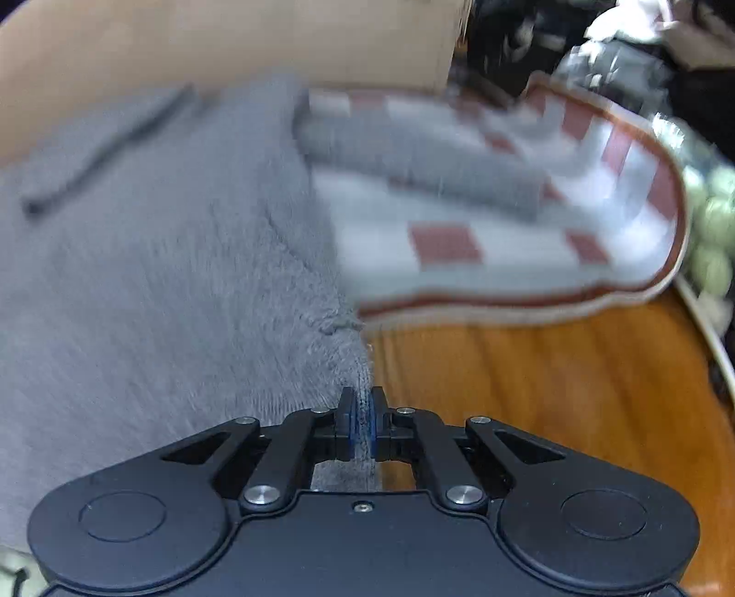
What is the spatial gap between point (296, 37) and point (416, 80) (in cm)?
28.0

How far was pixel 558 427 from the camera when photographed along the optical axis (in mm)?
249

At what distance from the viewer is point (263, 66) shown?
50.1 cm

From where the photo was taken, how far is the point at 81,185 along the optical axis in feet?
1.010

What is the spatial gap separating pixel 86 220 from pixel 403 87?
25.98 inches

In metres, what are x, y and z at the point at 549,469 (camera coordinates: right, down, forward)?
(0.041, 0.031, 0.061)

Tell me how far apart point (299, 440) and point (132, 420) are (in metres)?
0.172

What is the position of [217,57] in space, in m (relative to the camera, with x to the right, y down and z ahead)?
(-0.270, -0.504, 0.454)

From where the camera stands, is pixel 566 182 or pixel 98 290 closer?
pixel 98 290

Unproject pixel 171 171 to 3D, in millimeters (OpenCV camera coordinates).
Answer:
(-219, -177, 324)

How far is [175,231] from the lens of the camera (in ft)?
0.897

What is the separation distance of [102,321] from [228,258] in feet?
0.394

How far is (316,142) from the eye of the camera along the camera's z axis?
386mm

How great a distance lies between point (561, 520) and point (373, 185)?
0.376 meters

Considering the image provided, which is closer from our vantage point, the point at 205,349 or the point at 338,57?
the point at 205,349

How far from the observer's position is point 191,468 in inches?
2.46

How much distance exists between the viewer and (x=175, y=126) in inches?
15.44

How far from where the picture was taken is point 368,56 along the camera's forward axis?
0.537m

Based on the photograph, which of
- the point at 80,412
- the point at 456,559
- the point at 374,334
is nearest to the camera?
the point at 456,559

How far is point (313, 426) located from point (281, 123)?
0.410 meters

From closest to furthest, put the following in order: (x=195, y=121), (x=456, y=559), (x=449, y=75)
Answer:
(x=456, y=559)
(x=195, y=121)
(x=449, y=75)

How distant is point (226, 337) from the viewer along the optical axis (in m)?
0.221
